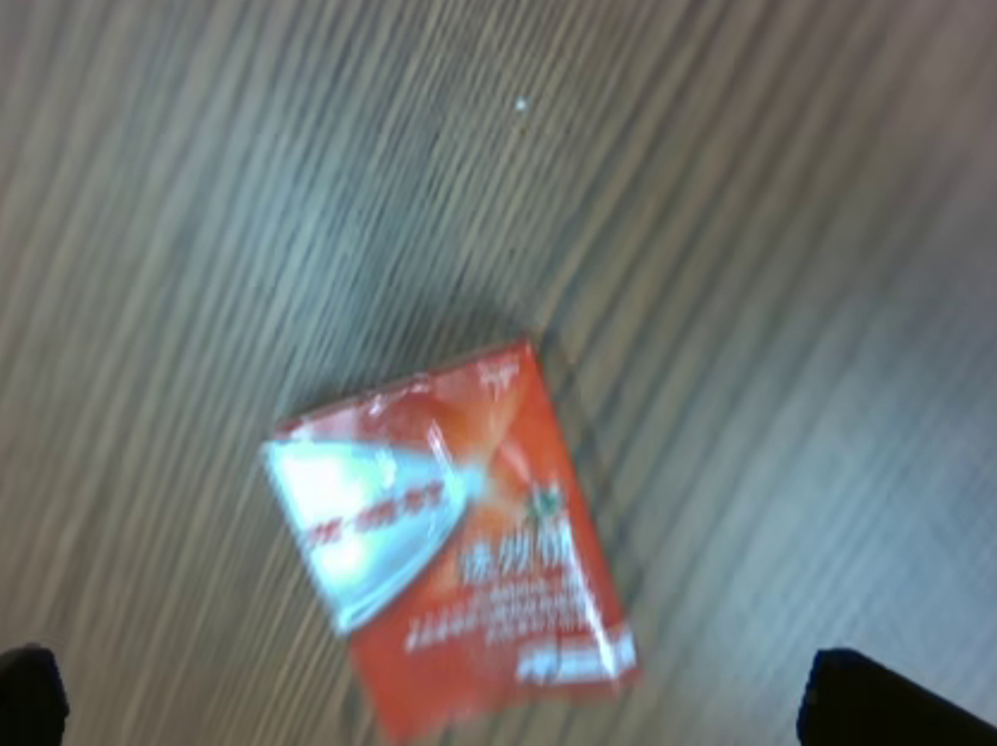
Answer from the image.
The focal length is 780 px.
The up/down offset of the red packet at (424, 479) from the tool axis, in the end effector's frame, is 21 mm down.
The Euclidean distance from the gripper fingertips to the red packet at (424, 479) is 91 mm.
